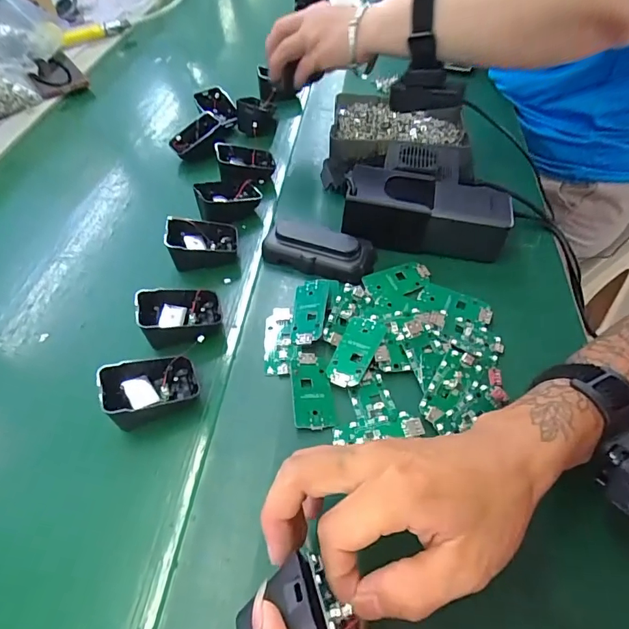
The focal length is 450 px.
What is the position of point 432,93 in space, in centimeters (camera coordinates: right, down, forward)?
(11.4, -21.3, 43.0)

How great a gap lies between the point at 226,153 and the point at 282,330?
0.876 feet

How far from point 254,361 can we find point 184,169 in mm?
334

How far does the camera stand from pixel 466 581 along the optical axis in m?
0.203

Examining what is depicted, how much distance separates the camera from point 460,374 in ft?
1.148

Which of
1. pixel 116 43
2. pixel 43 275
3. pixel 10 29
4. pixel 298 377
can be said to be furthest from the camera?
pixel 116 43

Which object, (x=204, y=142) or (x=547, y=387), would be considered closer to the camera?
(x=547, y=387)

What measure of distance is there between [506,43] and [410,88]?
0.389ft

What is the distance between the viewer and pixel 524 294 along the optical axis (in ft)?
1.377

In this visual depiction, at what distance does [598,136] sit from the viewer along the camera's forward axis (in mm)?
610

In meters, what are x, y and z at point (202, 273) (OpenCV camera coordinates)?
(-0.114, -0.042, 0.452)

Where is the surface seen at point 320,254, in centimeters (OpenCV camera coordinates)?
(0.5, -5.7, 42.0)

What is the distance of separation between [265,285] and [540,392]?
24.8 centimetres

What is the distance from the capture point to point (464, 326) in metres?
0.382

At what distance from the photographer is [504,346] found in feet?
1.239

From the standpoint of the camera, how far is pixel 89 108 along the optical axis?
0.762 m

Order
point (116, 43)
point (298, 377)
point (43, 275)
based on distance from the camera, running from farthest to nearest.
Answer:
point (116, 43), point (43, 275), point (298, 377)

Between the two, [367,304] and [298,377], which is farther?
[367,304]

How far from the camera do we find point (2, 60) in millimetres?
650

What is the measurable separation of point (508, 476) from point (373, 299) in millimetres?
209

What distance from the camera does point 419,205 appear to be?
0.414 meters

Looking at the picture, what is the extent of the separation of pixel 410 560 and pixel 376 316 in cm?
21.1

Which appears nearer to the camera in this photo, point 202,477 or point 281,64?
point 202,477
